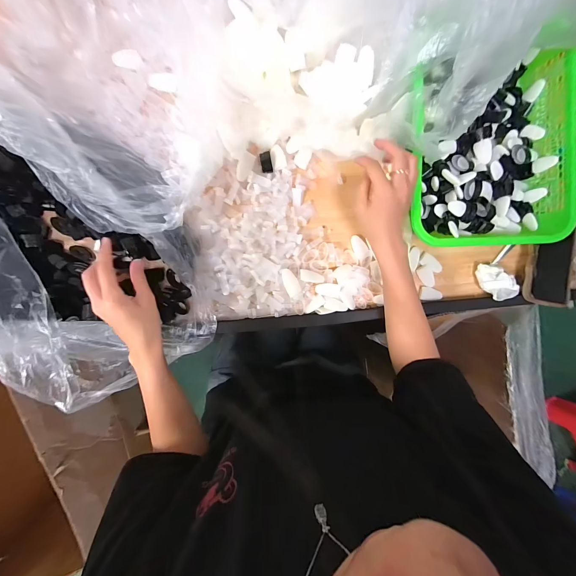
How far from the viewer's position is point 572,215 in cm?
43.7

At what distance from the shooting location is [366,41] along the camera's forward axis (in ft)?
1.281

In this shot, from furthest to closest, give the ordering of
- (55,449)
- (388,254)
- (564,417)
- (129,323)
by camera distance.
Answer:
(564,417) → (55,449) → (388,254) → (129,323)

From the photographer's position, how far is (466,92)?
354mm

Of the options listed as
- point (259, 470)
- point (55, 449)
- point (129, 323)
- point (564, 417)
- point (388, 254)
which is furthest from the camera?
point (564, 417)

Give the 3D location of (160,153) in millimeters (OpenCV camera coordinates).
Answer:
(-205, -214, 440)

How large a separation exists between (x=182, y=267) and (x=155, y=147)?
198mm

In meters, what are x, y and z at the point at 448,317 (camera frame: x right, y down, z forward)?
(0.351, 0.067, 0.595)

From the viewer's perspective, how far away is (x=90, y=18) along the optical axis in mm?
336

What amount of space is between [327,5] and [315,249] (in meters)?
0.333

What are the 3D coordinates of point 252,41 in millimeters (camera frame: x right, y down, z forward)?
(-51, -353, 395)

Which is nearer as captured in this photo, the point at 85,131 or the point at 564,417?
the point at 85,131

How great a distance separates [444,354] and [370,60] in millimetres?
673

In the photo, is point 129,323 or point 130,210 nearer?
point 129,323

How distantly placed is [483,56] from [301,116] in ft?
0.809

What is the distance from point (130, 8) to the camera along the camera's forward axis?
41.3 centimetres

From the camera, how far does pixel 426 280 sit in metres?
0.506

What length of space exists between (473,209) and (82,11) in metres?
0.596

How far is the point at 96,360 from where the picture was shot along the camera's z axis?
17.96 inches

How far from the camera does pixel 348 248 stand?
493mm

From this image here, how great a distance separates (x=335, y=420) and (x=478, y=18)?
590mm

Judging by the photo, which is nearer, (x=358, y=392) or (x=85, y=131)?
(x=85, y=131)

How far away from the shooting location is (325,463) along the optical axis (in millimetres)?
447
